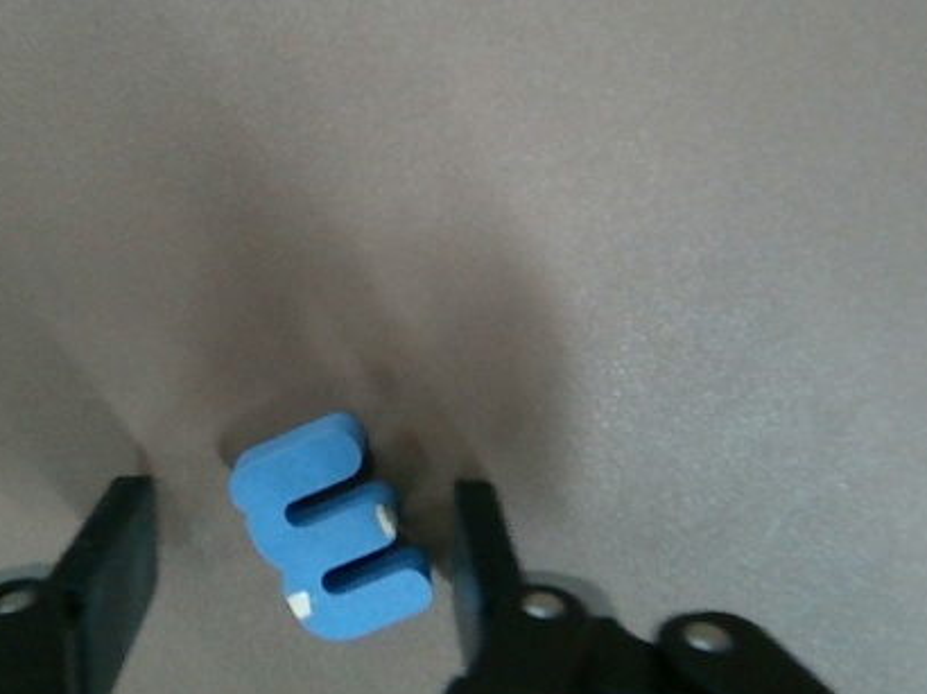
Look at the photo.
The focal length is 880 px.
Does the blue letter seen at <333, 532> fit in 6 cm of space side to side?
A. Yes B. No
A
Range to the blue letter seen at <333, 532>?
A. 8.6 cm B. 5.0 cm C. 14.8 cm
C
